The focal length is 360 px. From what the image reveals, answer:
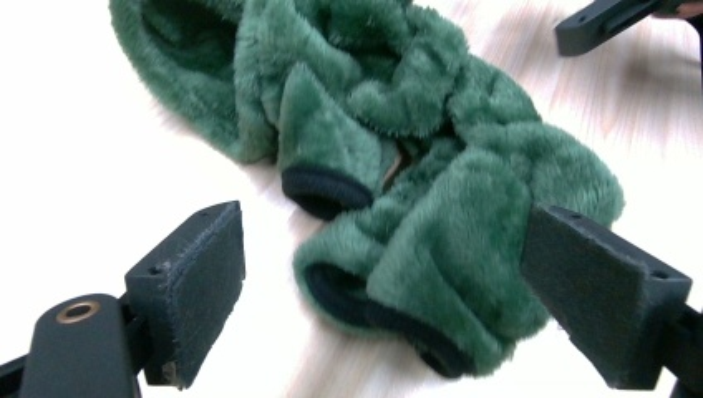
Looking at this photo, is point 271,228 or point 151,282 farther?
point 271,228

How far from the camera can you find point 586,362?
0.528ft

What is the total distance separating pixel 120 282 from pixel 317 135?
10.5cm

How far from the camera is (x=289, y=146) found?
149mm

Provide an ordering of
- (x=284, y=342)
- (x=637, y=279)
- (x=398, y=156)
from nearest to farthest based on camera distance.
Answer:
(x=637, y=279)
(x=284, y=342)
(x=398, y=156)

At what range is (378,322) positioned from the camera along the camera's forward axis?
125 millimetres

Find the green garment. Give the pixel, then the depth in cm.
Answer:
(431, 249), 12.4 cm

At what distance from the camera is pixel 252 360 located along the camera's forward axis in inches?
5.66

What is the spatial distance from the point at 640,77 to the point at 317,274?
0.300m

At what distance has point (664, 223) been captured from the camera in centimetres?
20.8

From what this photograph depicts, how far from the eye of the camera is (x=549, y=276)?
0.276ft

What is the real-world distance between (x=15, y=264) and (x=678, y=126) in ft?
1.297

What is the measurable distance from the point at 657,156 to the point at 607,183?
0.160 meters

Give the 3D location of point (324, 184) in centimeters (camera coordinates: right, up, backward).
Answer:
(-1.1, 0.6, -14.2)

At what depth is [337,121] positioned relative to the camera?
0.154 m

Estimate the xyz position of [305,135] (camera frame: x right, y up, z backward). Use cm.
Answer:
(-1.9, 2.6, -14.7)

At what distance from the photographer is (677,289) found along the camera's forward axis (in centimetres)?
6.1
